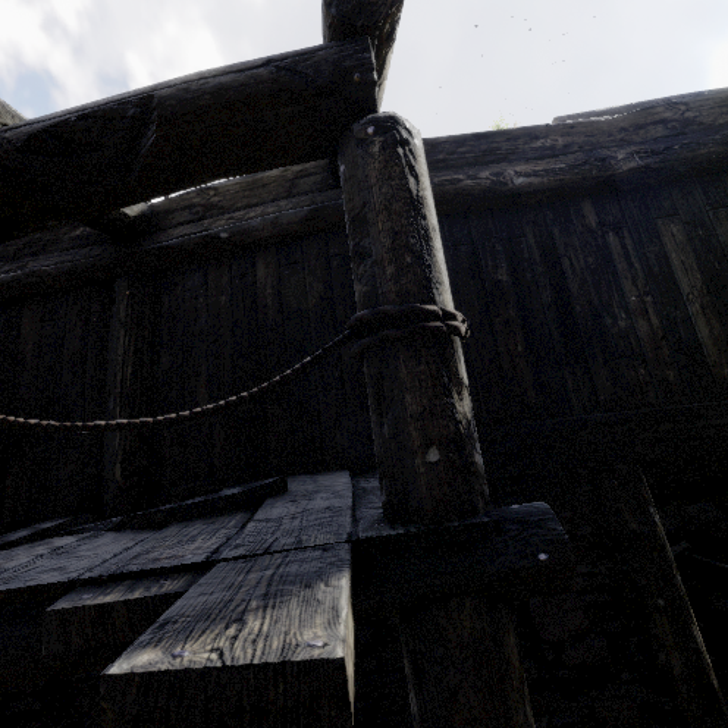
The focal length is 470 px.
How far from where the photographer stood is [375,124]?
211 cm

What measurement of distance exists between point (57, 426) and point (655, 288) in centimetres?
470

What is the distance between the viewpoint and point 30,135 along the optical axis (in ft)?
6.85

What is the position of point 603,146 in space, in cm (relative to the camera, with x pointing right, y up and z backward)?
(230, 211, -468)

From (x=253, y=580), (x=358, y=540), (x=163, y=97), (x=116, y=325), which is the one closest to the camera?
(x=253, y=580)

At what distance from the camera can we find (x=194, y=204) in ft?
15.0

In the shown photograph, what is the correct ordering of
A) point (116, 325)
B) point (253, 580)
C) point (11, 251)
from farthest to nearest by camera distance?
point (11, 251) > point (116, 325) > point (253, 580)

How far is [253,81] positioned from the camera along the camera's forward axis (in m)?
2.12

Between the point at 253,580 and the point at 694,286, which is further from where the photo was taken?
the point at 694,286

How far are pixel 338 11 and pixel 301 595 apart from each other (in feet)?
8.19

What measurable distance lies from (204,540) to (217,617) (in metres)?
0.96

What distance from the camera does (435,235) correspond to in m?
2.14

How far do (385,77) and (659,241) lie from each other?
3087mm

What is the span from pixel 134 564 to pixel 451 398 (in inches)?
54.9

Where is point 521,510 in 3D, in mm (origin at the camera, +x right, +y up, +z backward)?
(606, -565, -1886)

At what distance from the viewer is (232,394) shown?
4.13 metres

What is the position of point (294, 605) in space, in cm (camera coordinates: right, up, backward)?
(-18, -62, -120)

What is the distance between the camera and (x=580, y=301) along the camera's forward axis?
4.31 m

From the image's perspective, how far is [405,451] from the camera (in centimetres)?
186

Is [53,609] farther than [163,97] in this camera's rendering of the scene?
No

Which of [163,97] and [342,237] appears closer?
[163,97]

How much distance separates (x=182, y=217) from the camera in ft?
14.9

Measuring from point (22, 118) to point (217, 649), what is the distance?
3.22 m
